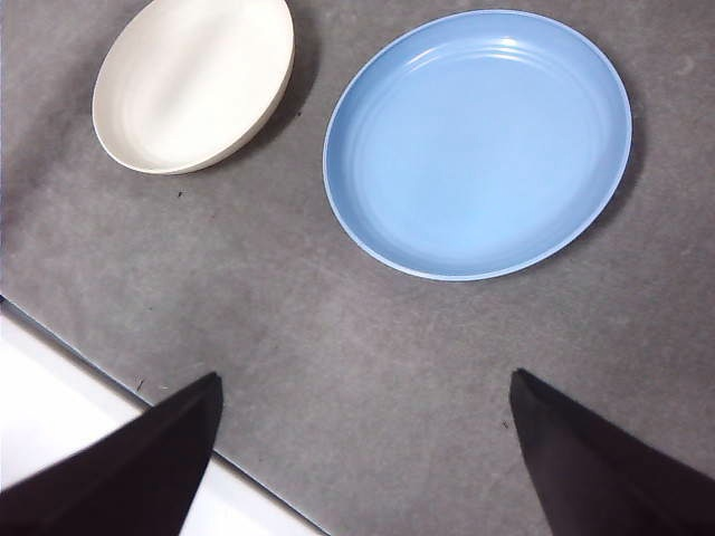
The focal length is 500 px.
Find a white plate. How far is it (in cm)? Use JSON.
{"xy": [192, 84], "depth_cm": 45.7}
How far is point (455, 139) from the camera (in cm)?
35.9
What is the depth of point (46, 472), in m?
0.079
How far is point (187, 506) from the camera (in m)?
0.105
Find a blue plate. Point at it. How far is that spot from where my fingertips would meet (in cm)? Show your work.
Where the fingertips would meet: pixel (370, 387), depth ≈ 12.3 cm
Blue plate: pixel (479, 141), depth ≈ 35.3 cm
Forward = object depth − fingertip depth = 35.3 − 12.3 = 23.0 cm
Right of the fingertips ≈ 7.8 cm
Down from the fingertips ≈ -11.8 cm
Distance = √(forward² + right² + down²) = √(23.0² + 7.8² + (-11.8)²) = 27.0 cm
